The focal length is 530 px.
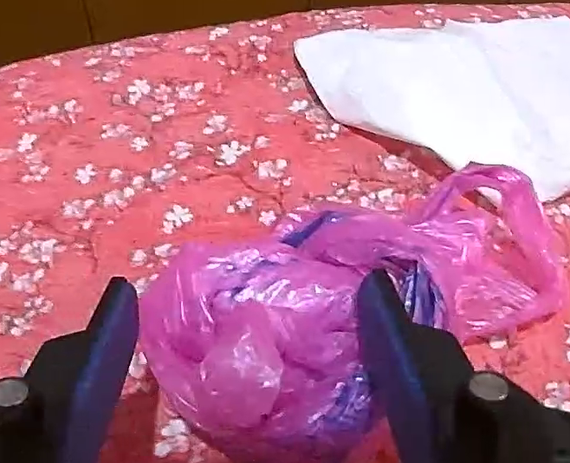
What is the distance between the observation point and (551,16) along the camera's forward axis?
0.289m

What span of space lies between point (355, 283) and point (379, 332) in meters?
0.021

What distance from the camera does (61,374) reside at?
84 mm

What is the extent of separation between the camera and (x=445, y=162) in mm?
199

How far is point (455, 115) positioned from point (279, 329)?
0.144 meters

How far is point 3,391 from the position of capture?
0.246ft

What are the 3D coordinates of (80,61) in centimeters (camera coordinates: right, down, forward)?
(-11.4, -9.2, 27.0)

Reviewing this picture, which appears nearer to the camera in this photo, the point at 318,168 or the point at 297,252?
the point at 297,252

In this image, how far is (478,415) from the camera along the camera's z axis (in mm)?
76

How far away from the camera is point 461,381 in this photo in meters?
0.084

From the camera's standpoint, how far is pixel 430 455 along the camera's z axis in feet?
0.240

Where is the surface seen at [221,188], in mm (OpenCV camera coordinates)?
(-25, -17, 207)

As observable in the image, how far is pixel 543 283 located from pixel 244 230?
106 mm

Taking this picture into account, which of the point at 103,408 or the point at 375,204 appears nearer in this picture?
the point at 103,408

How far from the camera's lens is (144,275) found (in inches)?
7.11

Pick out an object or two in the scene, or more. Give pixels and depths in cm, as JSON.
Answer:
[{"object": "white paper sheet", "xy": [495, 101], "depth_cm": 22.5}, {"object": "crumpled pink plastic bag", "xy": [287, 353], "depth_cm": 11.3}]

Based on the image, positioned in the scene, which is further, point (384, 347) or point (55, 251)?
point (55, 251)

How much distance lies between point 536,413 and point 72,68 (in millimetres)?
270
